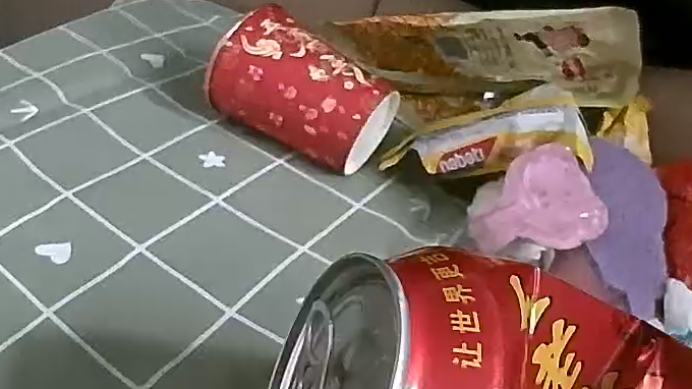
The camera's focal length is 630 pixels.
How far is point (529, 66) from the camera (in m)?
0.323
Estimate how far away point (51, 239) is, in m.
0.229
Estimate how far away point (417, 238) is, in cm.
30.1
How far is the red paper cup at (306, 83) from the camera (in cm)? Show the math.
Real span ~ 5.6 cm
Opposite edges: (269, 138), (333, 46)
Span in pixels = sqrt((333 - 269)**2 + (138 - 46)**2) = 112 px
Distance = focal length * real span / span in pixels = 630 * 5.6 / 112 = 31.5 cm
